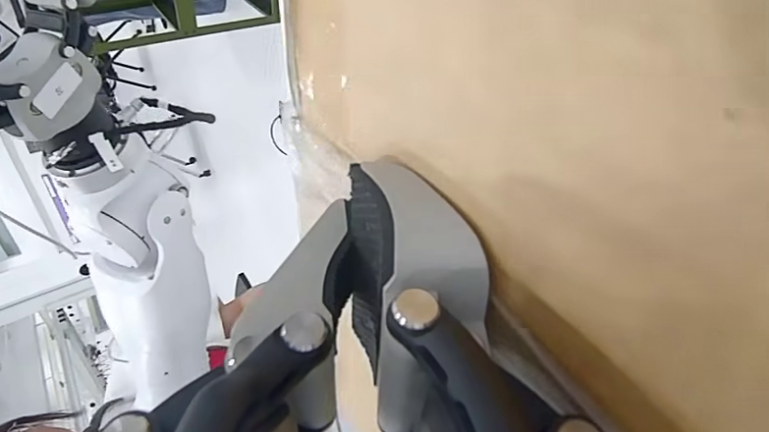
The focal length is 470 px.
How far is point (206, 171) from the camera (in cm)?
359.4
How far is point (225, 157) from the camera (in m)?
3.126
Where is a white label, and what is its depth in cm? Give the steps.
Location: (68, 79)
Endpoints: (39, 111), (76, 69)
Apparent span = sqrt((76 - 39)**2 + (111 - 69)**2) = 56 px
Real span ~ 3.8 cm
Depth = focal length * real span / apparent span = 470 * 3.8 / 56 = 31.9 cm
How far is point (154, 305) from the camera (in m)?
0.449
